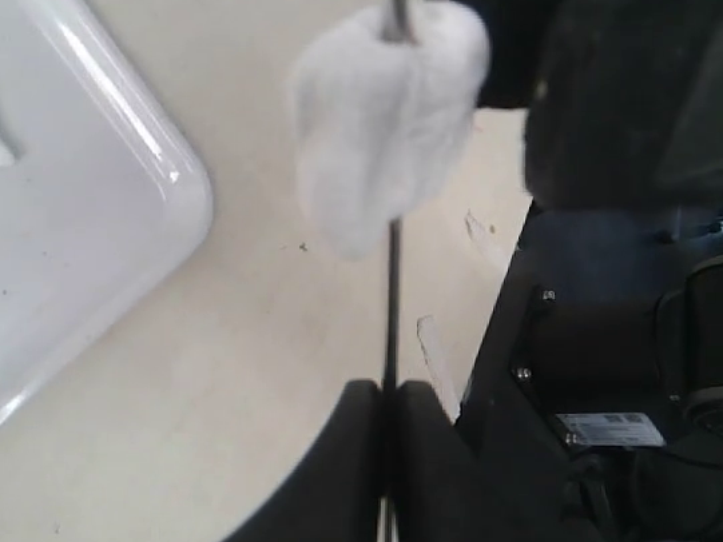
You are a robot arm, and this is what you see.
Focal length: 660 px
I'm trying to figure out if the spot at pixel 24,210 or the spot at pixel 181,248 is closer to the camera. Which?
The spot at pixel 24,210
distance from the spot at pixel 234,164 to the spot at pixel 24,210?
Approx. 4.1 in
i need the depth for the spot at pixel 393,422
Approx. 4.0 in
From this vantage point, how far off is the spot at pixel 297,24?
Approx. 15.1 in
